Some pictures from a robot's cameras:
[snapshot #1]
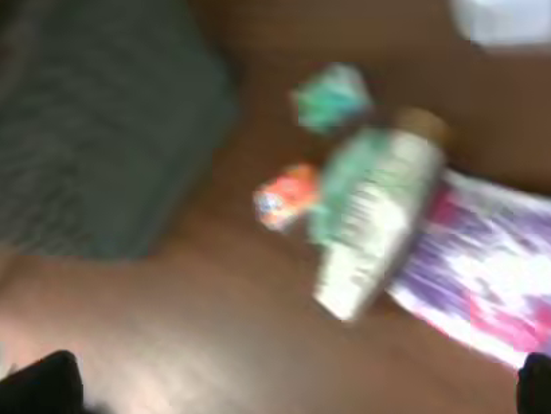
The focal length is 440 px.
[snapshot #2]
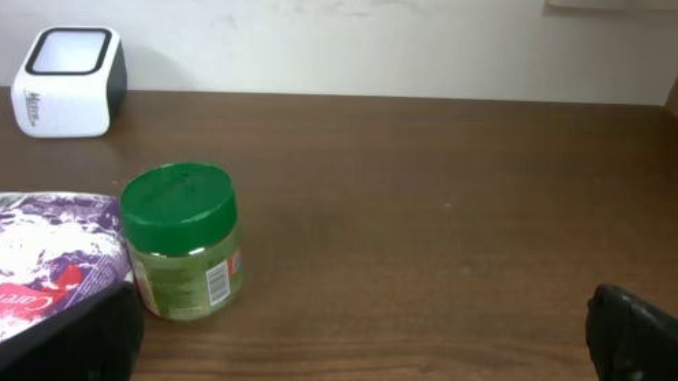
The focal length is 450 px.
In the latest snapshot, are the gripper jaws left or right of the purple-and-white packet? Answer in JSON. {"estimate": "right"}
